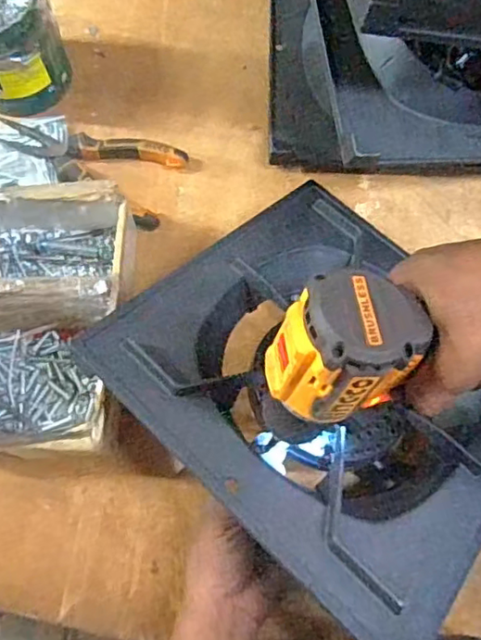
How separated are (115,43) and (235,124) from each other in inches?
6.85

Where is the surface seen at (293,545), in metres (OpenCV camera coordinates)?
(0.033, 0.138, 0.386)

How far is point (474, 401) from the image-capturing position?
489 millimetres

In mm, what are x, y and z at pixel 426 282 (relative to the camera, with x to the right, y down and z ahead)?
(96, -20, 300)

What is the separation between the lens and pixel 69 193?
52.6cm

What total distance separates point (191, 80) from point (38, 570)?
1.650ft

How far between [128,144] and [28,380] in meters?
0.250

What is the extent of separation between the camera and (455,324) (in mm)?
289

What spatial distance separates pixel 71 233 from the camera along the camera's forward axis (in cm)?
58.5

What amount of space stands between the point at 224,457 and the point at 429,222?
1.118 ft

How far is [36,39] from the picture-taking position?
1.788 feet

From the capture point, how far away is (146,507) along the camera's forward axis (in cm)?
53.7

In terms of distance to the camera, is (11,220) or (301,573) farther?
(11,220)

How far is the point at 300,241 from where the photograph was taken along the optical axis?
20.94 inches

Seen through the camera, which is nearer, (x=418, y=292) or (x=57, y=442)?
(x=418, y=292)

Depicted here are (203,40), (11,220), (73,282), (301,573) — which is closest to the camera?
(301,573)

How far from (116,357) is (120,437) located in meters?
0.142

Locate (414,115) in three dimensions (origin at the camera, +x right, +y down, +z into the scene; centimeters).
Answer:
(16.2, -19.1, 52.6)

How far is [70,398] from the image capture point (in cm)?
54.7

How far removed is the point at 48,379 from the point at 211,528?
0.205 metres

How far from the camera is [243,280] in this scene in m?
0.497

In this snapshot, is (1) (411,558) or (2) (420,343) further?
(1) (411,558)

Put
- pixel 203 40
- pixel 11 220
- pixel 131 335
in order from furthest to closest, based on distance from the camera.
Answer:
pixel 203 40 > pixel 11 220 > pixel 131 335
